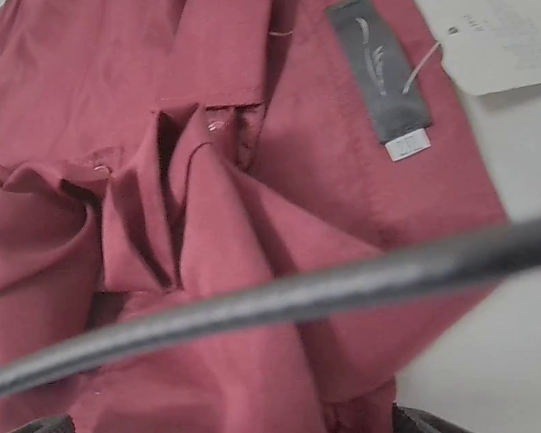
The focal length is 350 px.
Roughly how far is point x=210, y=44 from point x=396, y=200 in the actual scene?
Answer: Around 88 millimetres, point to point.
Roughly how far is point x=408, y=27 from point x=296, y=395 in the actual scene?
Answer: Around 109 millimetres, point to point.
Roughly how far is point x=260, y=258 from point x=418, y=362 in the actual scene?
Answer: Around 51 millimetres, point to point.
Which of point x=210, y=44 or point x=396, y=200 is the shorter distance from the camera?
Answer: Point x=396, y=200, it seems.
Of the two, point x=296, y=395 and point x=408, y=27, which is closest to the camera?
Answer: Point x=296, y=395 is closest.
What is the depth value of point x=260, y=258?
Answer: About 79 millimetres from the camera.
What's the depth to point x=418, y=362?
Answer: Depth: 87 millimetres.
